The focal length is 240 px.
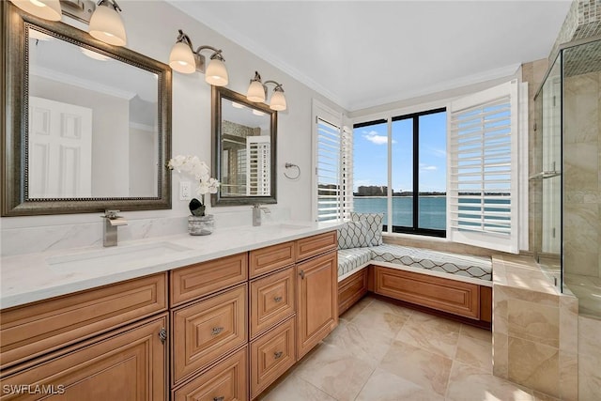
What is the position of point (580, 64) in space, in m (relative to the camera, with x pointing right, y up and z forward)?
(2.08, 1.01, 1.81)

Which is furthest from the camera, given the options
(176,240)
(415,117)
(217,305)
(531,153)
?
(415,117)

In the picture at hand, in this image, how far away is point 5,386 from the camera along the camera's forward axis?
63 cm

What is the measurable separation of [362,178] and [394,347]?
231 centimetres

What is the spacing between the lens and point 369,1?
5.28 ft

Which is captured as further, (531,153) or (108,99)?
(531,153)

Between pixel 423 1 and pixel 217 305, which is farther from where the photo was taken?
pixel 423 1

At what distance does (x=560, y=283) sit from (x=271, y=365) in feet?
6.39

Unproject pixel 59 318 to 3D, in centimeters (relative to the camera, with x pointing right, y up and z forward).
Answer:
(-70, -34, 71)

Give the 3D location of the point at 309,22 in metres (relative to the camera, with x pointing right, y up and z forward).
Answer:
(0.07, 1.31, 1.79)

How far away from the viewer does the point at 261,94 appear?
6.19 ft

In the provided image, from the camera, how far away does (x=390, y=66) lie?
2.46 meters

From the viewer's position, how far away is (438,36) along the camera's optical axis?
1.98m

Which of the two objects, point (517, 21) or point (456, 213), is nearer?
point (517, 21)

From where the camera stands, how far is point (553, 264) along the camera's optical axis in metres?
1.86

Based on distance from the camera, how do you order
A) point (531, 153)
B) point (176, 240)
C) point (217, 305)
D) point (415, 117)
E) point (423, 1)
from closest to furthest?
point (217, 305) → point (176, 240) → point (423, 1) → point (531, 153) → point (415, 117)

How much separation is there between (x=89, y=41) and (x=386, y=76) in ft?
8.33

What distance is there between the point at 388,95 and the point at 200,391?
136 inches

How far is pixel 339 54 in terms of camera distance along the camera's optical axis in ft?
7.34

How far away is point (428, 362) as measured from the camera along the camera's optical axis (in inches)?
71.1

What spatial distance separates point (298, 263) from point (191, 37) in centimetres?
168

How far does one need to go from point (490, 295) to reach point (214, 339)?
2.41m

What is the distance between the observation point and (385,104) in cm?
327
